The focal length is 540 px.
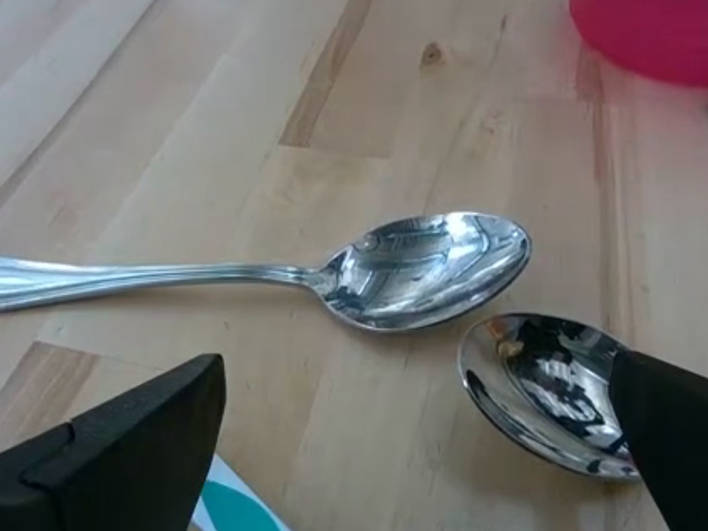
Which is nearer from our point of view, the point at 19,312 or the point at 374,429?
the point at 374,429

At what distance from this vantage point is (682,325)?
0.507ft

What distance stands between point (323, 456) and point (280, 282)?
0.179ft

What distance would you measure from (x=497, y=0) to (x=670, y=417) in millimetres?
233

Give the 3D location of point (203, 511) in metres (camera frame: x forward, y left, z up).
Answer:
(0.124, 0.035, -0.057)

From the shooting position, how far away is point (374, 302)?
15.3cm

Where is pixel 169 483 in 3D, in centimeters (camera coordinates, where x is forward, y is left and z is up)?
(8.4, 2.9, -3.4)

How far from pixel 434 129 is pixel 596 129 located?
62 mm

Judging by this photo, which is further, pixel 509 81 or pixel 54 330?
pixel 509 81

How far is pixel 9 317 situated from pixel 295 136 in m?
0.116

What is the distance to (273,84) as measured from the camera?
0.233 m

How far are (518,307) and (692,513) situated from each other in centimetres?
8.4

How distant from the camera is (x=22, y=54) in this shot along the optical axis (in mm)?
259

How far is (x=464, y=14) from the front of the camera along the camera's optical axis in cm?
25.6

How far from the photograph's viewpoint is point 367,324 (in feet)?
0.502

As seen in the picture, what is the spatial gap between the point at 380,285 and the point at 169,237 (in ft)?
0.259

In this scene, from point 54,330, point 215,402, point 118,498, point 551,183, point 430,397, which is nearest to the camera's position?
point 118,498

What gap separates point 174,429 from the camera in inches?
3.38

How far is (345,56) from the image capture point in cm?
24.2

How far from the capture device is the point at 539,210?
183 mm

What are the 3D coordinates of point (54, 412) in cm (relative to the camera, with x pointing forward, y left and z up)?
(15.1, 8.3, -4.1)

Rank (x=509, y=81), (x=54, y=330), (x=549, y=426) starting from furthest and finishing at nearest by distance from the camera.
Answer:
(x=509, y=81) > (x=54, y=330) > (x=549, y=426)

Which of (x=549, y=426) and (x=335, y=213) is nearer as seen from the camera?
(x=549, y=426)
